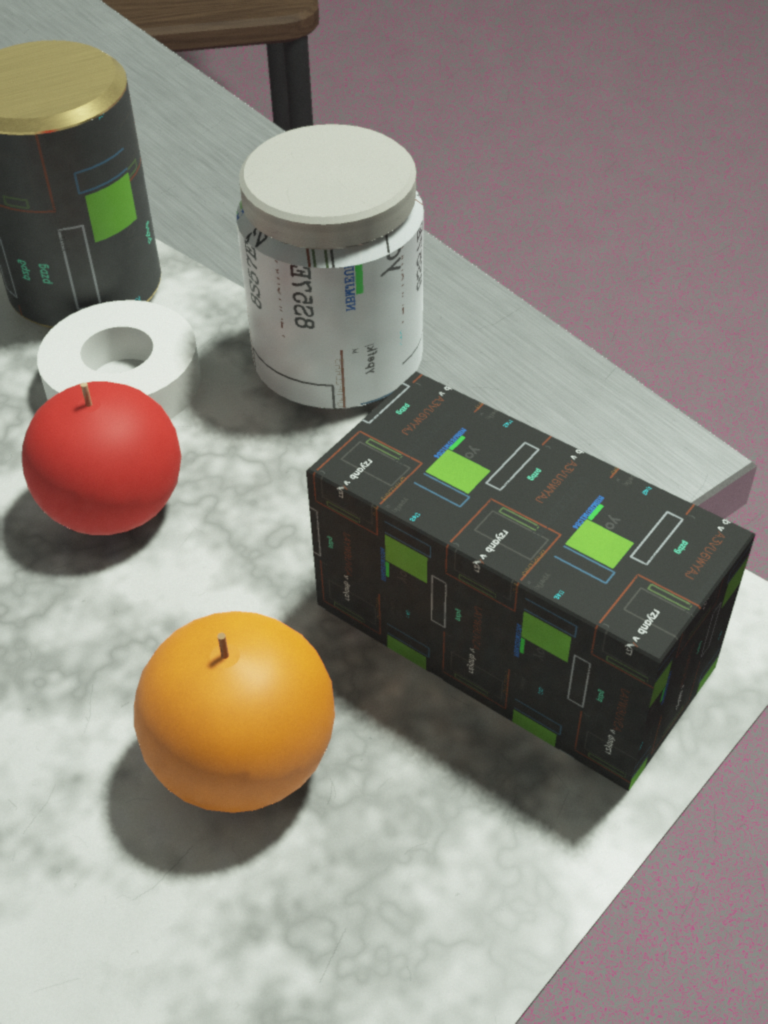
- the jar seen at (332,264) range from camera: 49.3 centimetres
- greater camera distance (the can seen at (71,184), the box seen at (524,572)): The can
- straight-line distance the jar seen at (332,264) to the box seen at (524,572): 16.5 centimetres
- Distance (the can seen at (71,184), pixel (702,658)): 32.3 centimetres
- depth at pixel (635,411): 55.6 centimetres
